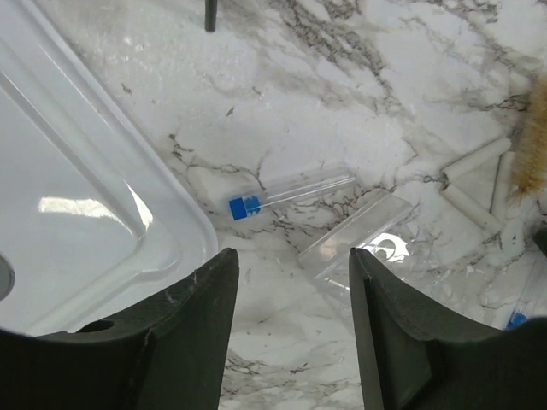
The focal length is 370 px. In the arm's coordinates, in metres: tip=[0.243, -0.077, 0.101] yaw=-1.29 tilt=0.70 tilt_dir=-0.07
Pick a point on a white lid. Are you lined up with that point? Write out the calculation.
White lid: pixel (67, 194)
Where the gripper would land, going straight down: (262, 210)
Gap right in the picture ≈ -0.103 m
Gap up in the picture ≈ 0.016 m
Picture right, in the arm's axes = (cos(yaw), sin(yaw)) = (cos(-1.29), sin(-1.29)) = (0.277, -0.961)
Picture up, in the arm's axes = (-sin(yaw), cos(yaw)) = (0.961, 0.277)
Move = gap right × picture right + gap up × picture up = -0.103 × (0.277, -0.961) + 0.016 × (0.961, 0.277) = (-0.013, 0.103) m
Goal = tip + move = (0.243, -0.077) + (-0.013, 0.103) = (0.230, 0.026) m
Distance to move = √((-0.013)² + 0.103²) = 0.104 m
Lined up (within 0.02 m)? 0.104 ≥ 0.02, so no
